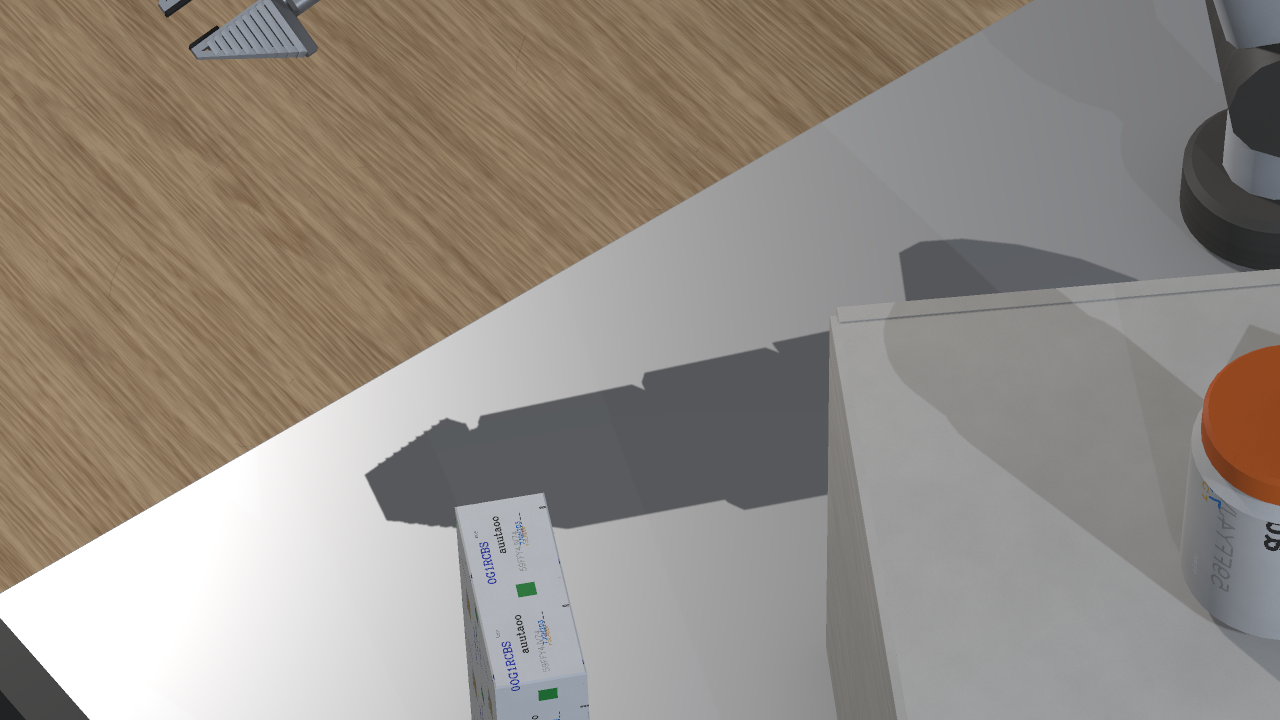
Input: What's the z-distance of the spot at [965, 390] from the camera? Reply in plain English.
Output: Along the camera's viewing axis, the spot at [965, 390] is 198 centimetres out.
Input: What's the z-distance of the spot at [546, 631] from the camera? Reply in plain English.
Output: Along the camera's viewing axis, the spot at [546, 631] is 196 centimetres out.
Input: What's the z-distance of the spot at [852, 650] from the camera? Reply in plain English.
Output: Along the camera's viewing axis, the spot at [852, 650] is 204 centimetres out.
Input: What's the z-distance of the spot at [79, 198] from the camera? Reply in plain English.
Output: Along the camera's viewing axis, the spot at [79, 198] is 336 centimetres out.
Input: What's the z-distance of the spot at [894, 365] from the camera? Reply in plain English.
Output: Along the camera's viewing axis, the spot at [894, 365] is 199 centimetres out.
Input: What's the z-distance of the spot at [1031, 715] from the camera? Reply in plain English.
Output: Along the camera's viewing axis, the spot at [1031, 715] is 186 centimetres out.
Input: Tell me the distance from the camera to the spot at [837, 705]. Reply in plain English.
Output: By my estimate, the spot at [837, 705] is 214 centimetres from the camera.
